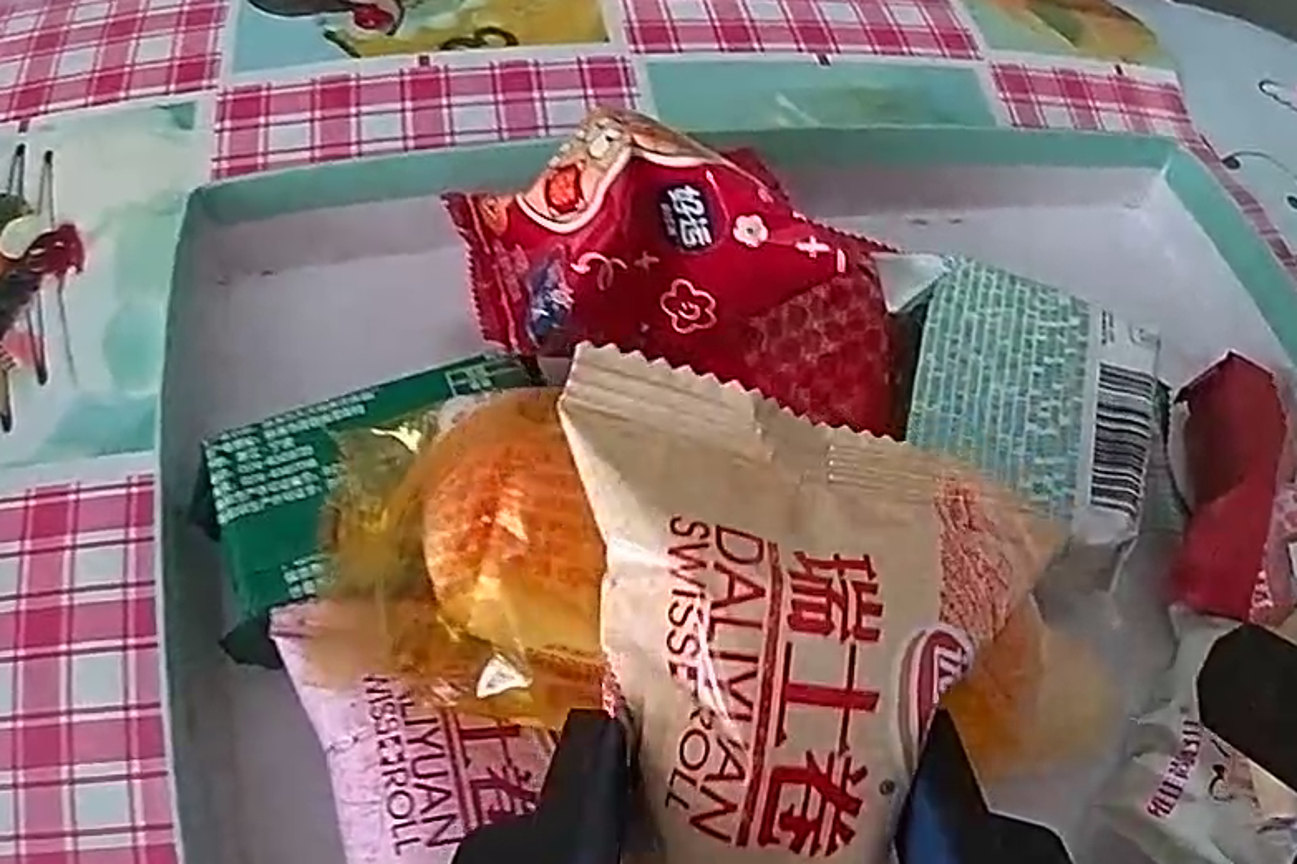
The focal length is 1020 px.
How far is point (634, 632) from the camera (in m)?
0.104
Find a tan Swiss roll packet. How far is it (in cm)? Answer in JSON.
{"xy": [780, 649], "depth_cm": 10.4}
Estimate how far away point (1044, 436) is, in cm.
19.1
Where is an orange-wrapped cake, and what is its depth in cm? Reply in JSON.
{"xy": [488, 559], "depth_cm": 12.9}
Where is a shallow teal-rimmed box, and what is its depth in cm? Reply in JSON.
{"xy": [183, 402], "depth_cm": 18.6}
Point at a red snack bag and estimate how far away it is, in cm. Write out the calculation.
Location: (685, 286)
Edges: (446, 208), (886, 303)
Span in the image = √((886 − 446)² + (303 − 208)²) = 450 px
Real span ≈ 10.0 cm
Distance = focal length × real span / span in the image = 1020 × 10.0 / 450 = 22.7 cm
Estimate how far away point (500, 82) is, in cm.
27.2
